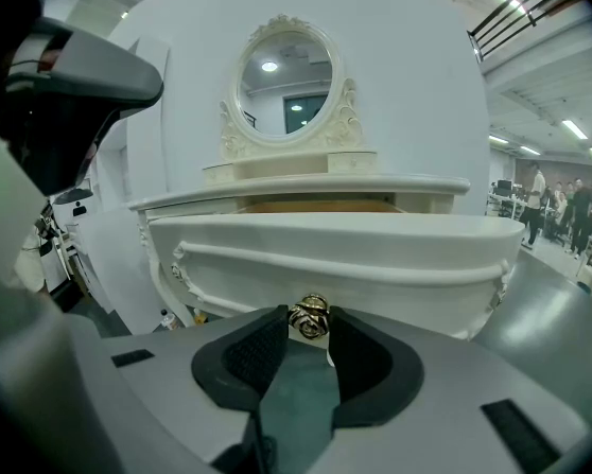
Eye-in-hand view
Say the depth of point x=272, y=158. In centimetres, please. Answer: Its depth is about 56.5 centimetres.
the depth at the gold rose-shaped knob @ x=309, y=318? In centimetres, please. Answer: Depth: 10.0 centimetres.
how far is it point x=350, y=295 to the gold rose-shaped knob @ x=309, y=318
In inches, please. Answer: My estimate is 1.3 inches.
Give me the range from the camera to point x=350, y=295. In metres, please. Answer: 0.102 metres, roughly.
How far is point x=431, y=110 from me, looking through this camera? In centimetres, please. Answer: Roughly 43.6 centimetres.
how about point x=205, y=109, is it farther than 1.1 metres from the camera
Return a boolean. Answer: false
